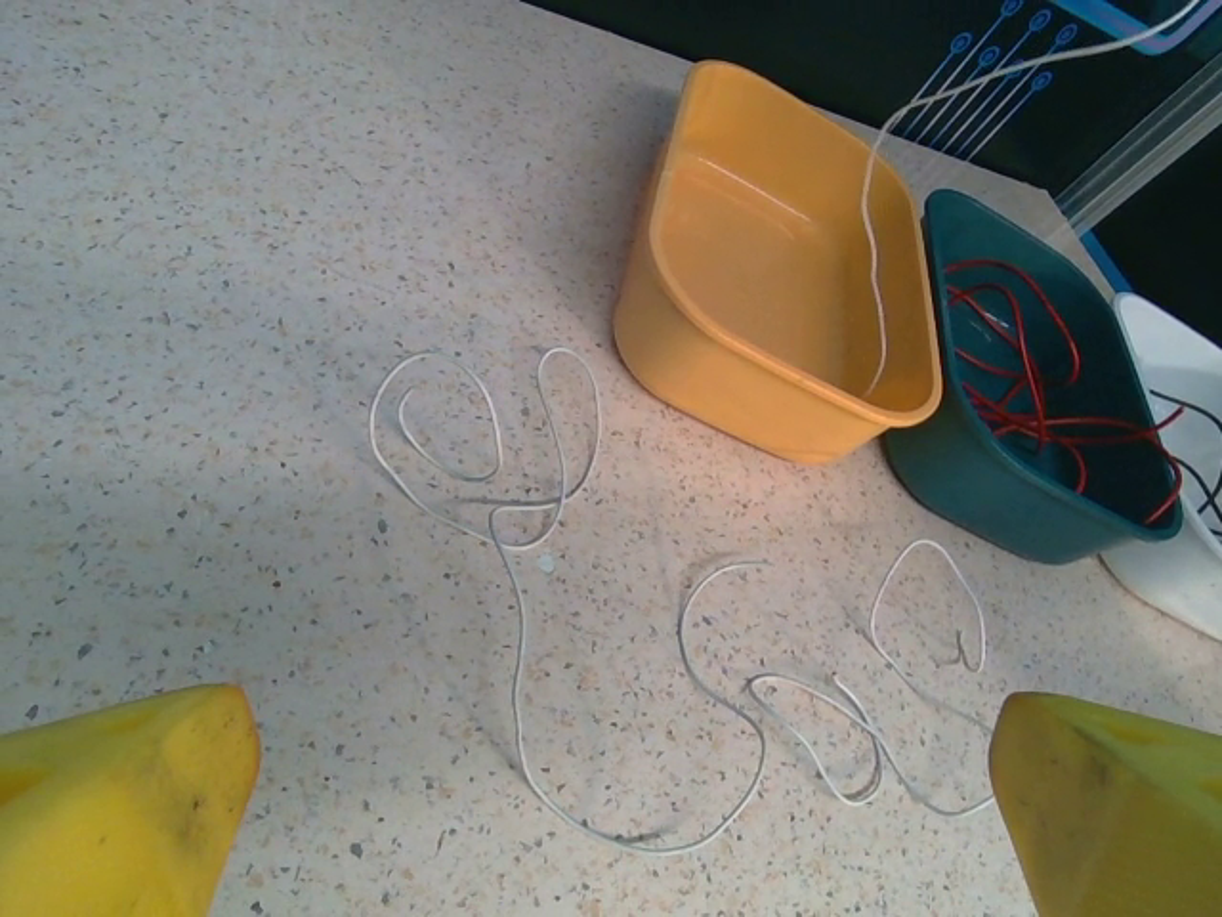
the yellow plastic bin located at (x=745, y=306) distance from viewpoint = 17 in
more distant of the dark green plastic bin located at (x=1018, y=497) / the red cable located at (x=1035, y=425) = The red cable
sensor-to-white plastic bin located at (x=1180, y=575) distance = 17 in
